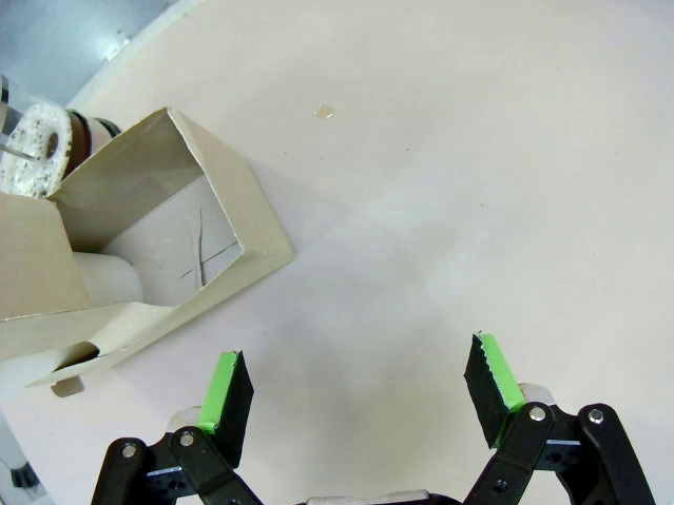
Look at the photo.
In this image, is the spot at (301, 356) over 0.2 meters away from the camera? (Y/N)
Y

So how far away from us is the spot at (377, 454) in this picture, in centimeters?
23.0 centimeters

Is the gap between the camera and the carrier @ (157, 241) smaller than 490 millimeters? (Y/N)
Y

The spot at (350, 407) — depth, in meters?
0.234 meters

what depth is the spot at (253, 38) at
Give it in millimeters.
262 millimeters

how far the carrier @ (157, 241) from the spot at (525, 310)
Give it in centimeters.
25.9 centimeters

